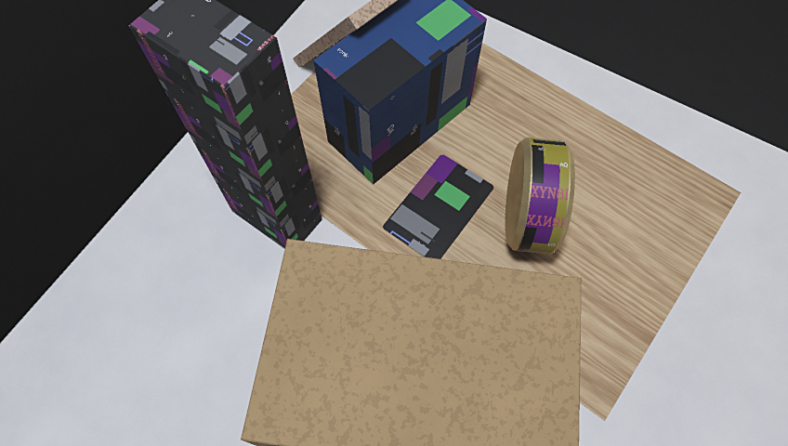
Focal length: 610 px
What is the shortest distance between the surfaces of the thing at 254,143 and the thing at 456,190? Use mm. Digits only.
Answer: 50
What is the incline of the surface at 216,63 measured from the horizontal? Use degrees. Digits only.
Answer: 0
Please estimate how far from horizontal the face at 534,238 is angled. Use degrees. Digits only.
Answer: 73
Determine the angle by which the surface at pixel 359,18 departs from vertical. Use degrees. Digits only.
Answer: 54
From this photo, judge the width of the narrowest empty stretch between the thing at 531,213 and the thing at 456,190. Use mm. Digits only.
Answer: 14
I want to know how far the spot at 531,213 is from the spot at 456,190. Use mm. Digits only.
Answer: 99
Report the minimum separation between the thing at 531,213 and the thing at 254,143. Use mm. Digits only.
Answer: 147
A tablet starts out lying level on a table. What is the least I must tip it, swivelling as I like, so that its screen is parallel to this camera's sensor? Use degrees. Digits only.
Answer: 24
